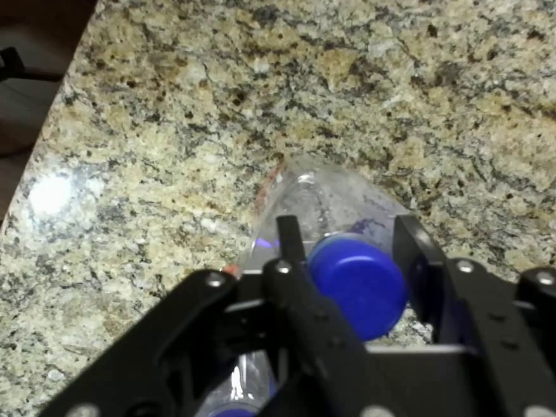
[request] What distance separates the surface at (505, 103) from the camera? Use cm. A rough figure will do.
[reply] Maybe 31 centimetres.
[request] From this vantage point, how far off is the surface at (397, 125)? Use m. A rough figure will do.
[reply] Roughly 0.31 metres from the viewpoint.
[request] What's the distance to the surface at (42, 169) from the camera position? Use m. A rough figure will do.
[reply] I'd estimate 0.32 metres.
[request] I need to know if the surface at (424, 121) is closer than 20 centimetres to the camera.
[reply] no
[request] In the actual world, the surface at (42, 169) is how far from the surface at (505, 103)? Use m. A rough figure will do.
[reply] About 0.32 metres, straight-line.
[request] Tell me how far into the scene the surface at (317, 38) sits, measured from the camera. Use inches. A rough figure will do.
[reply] It's roughly 12 inches from the lens.
